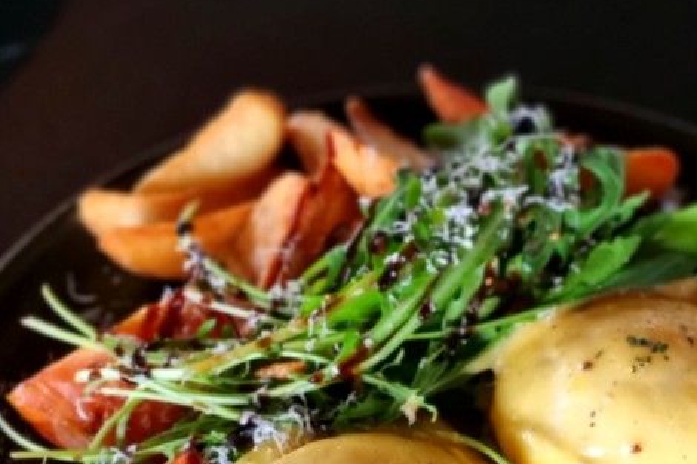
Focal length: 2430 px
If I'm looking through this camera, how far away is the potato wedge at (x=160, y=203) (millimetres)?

699 millimetres

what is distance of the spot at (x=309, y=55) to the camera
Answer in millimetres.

887 millimetres

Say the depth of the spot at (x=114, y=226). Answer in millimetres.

697 millimetres

